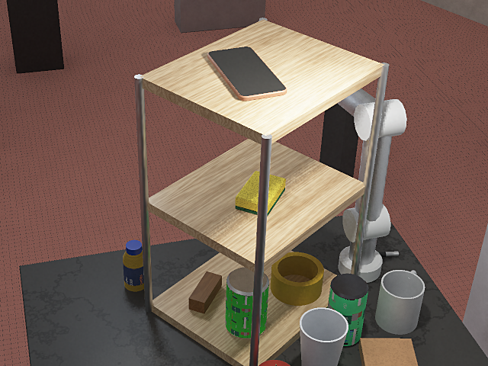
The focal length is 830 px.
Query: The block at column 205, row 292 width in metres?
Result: Approximately 0.04 m.
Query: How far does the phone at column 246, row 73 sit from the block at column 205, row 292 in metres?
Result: My estimate is 0.45 m.
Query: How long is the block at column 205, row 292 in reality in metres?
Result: close to 0.08 m
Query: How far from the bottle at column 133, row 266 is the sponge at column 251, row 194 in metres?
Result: I get 0.31 m.
